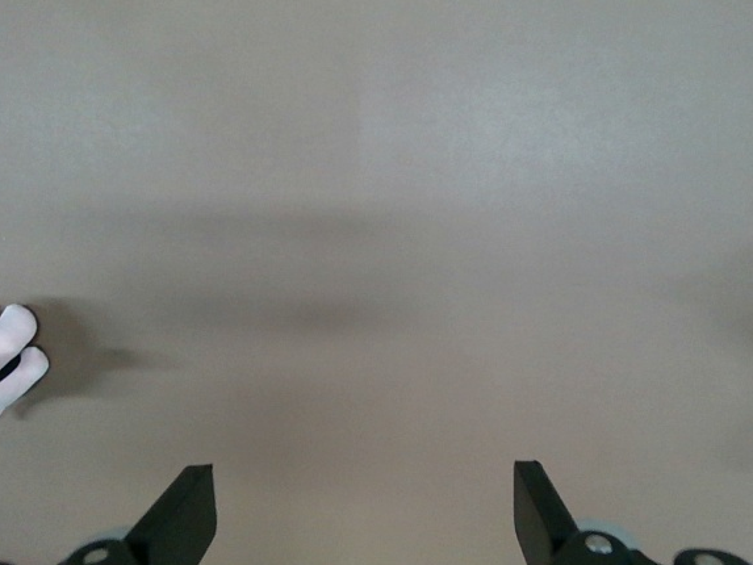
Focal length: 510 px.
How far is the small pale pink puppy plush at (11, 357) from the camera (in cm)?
57.7
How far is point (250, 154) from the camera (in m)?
0.532
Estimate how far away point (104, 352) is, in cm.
59.3
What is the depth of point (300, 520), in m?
0.630
